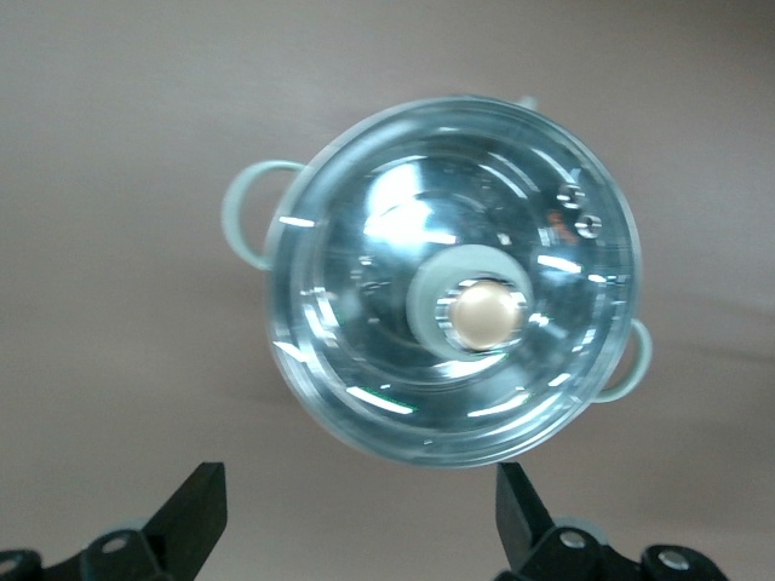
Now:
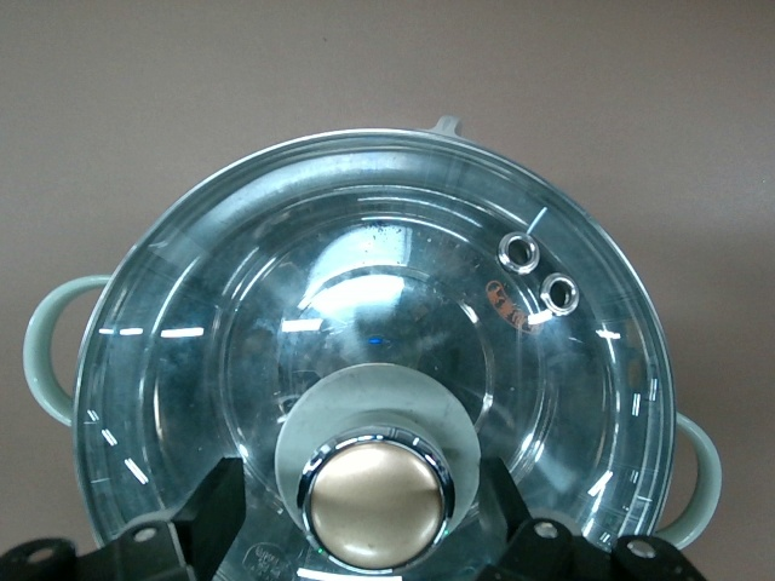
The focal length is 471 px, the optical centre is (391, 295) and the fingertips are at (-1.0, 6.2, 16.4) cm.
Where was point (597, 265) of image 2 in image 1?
[612, 214]
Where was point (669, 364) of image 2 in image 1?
[639, 283]
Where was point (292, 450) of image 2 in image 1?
[431, 287]
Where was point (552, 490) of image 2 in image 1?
[553, 337]
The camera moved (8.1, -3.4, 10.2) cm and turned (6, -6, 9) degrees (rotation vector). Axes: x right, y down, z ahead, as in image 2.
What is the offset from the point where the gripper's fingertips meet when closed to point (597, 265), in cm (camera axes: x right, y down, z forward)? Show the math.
Match in image 1: (612, 214)
Lens distortion: small
With the camera's turn undone = (612, 214) rotated by (-6, 6, -9) degrees = (658, 222)
Shift in x = 658 - 597 = 61 px
Pixels from centre = 658 - 391 = 267 px
Depth = (focal length × move right - pixels from centre × move ahead) / shift = (471 × 8.1 - 267 × 10.2) / 61 = (3815.1 - 2723.4) / 61 = 1091.7 / 61 = 17.9 cm
Right of the camera = (x - centre x) × depth / focal length = (597 - 391) × 17.9 / 471 = 7.8 cm
Down from the camera = (y - centre y) × depth / focal length = (265 - 295) × 17.9 / 471 = -1.1 cm
From the fingertips = (right, down, depth) - fingertips = (7.8, -1.1, 17.9) - (-1.0, 6.2, 16.4) = (8.8, -7.3, 1.5) cm
Would the fingertips close on that exact spot? no
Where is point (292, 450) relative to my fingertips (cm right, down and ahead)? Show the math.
Match in image 1: (431, 287)
Lens distortion: small
With the camera's turn undone = (431, 287) rotated by (-6, 6, -9) degrees = (483, 326)
Shift in x = 483 - 292 = 191 px
Pixels from centre = 483 - 391 = 92 px
Depth = (focal length × move right - pixels from centre × move ahead) / shift = (471 × 8.1 - 92 × 10.2) / 191 = (3815.1 - 938.4) / 191 = 2876.7 / 191 = 15.1 cm
Right of the camera = (x - centre x) × depth / focal length = (292 - 391) × 15.1 / 471 = -3.2 cm
Down from the camera = (y - centre y) × depth / focal length = (450 - 295) × 15.1 / 471 = 5.0 cm
From the fingertips = (right, down, depth) - fingertips = (-3.2, 5.0, 15.1) - (-1.0, 6.2, 16.4) = (-2.2, -1.2, -1.3) cm
Would the fingertips close on that exact spot? maybe
